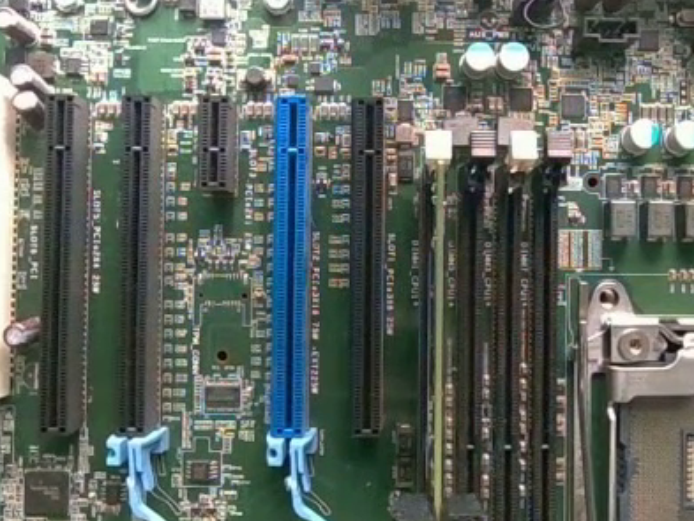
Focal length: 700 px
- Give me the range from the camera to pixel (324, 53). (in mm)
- I'd say 196 mm.
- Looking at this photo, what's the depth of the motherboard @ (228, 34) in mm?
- Roughly 198 mm.
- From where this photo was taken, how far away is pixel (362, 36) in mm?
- It's 196 mm away.
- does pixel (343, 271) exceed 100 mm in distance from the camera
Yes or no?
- yes
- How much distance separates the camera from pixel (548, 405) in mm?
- About 189 mm.
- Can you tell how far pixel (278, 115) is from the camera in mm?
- Its depth is about 188 mm.
